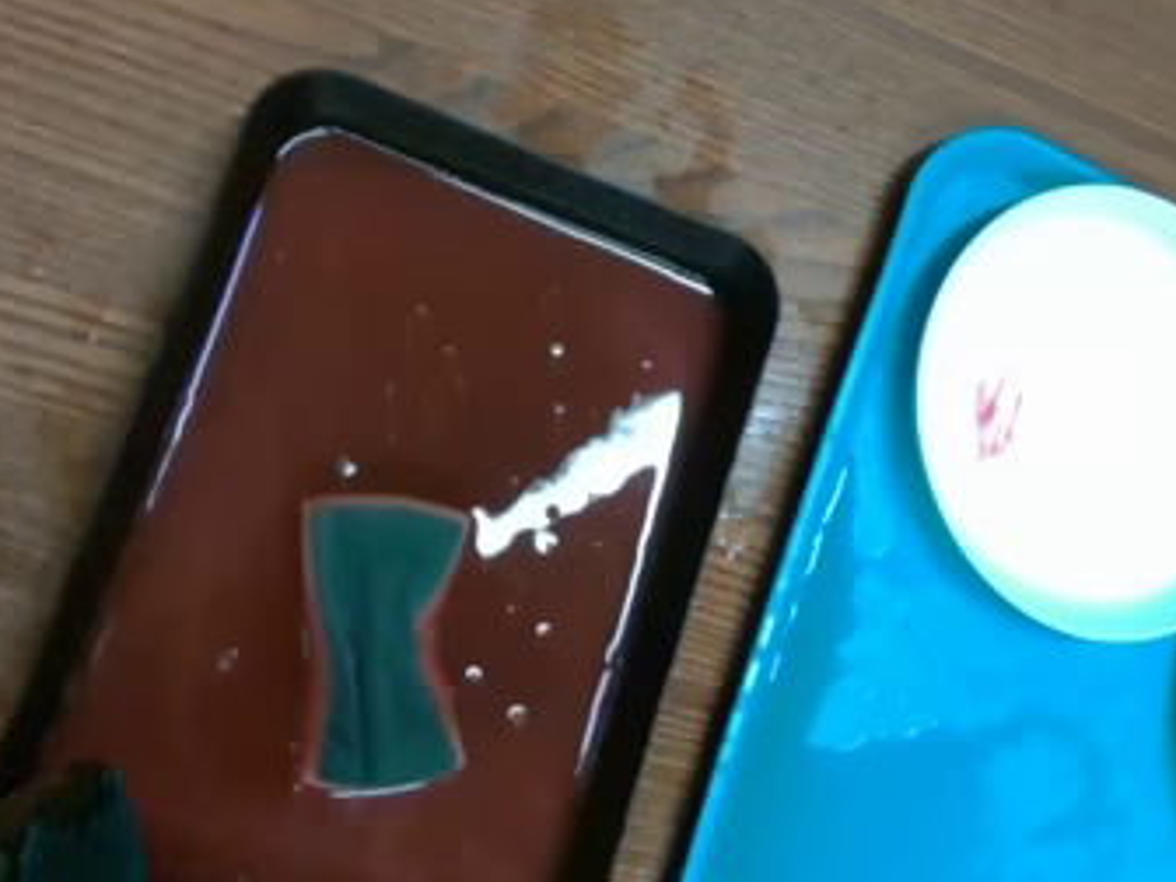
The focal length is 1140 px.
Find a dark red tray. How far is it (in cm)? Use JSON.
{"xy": [197, 456], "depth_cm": 37.1}
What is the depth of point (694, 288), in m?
0.43
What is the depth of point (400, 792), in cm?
38.4
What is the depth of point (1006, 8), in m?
0.49
